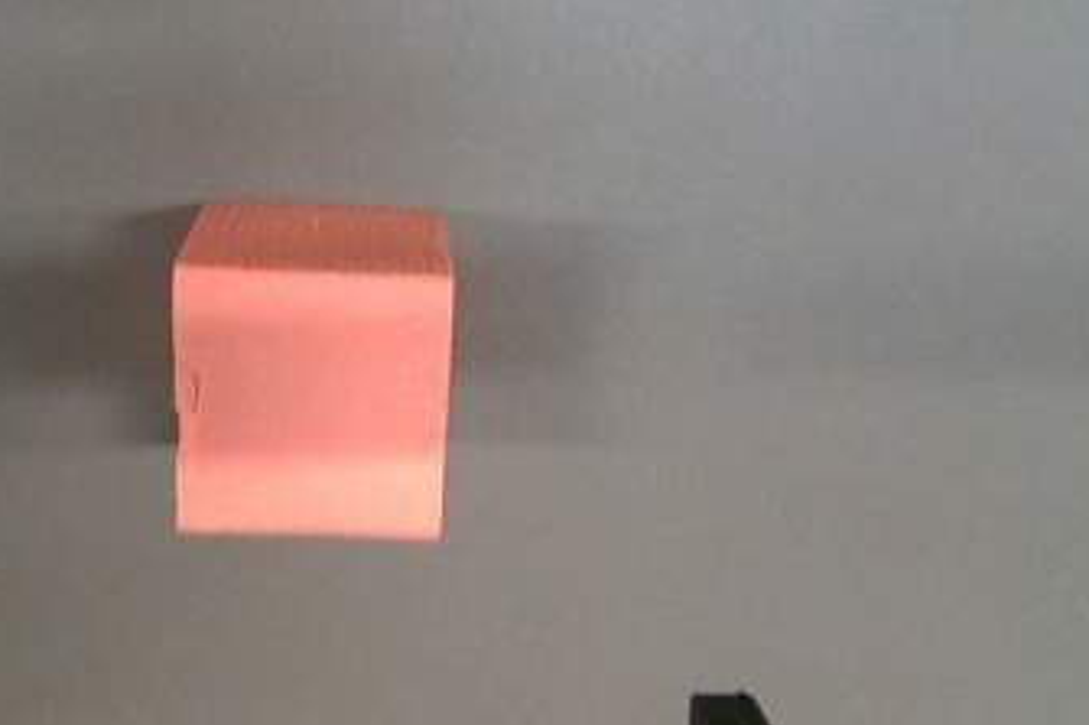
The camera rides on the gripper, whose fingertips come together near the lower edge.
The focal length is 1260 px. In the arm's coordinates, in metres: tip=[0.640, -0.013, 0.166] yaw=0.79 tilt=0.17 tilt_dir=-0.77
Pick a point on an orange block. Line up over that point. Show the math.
Orange block: pixel (307, 372)
Going straight down, the gripper lands at: (348, 386)
Gap right in the image ≈ -0.008 m
Gap up in the image ≈ 0.004 m
Image right, in the arm's axes = (cos(yaw), sin(yaw)) = (cos(0.79), sin(0.79)) = (0.704, 0.710)
Image up, in the arm's axes = (-sin(yaw), cos(yaw)) = (-0.710, 0.704)
Move = gap right · image right + gap up · image up = -0.008 · (0.704, 0.710) + 0.004 · (-0.710, 0.704) = (-0.008, -0.003) m
Goal = tip + move = (0.640, -0.013) + (-0.008, -0.003) = (0.632, -0.016) m
Distance to move = √((-0.008)² + (-0.003)²) = 0.009 m
Lined up already (within 0.02 m)? 0.009 < 0.02, so yes
